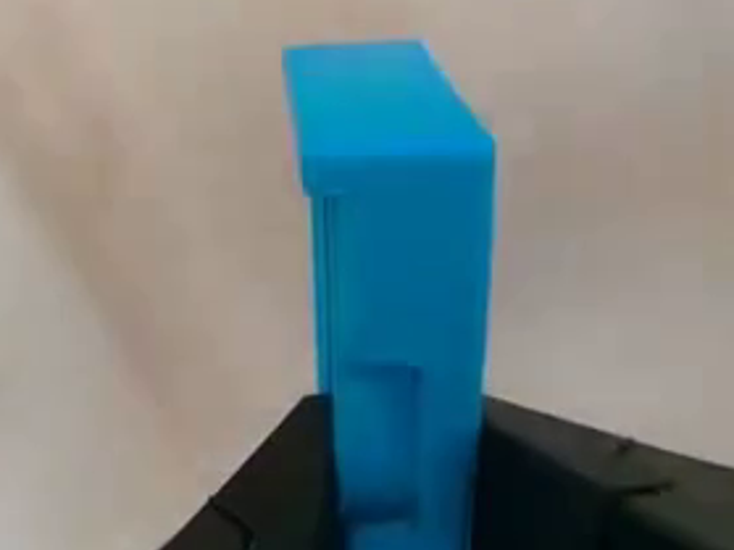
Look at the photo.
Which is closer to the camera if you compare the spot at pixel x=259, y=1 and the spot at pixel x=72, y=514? the spot at pixel x=259, y=1
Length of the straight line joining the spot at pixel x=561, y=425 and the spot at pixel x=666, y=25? 0.067 m
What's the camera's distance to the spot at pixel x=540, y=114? 0.131 m
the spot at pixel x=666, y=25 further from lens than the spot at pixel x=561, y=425 yes
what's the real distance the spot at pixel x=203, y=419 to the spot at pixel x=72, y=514 0.035 m
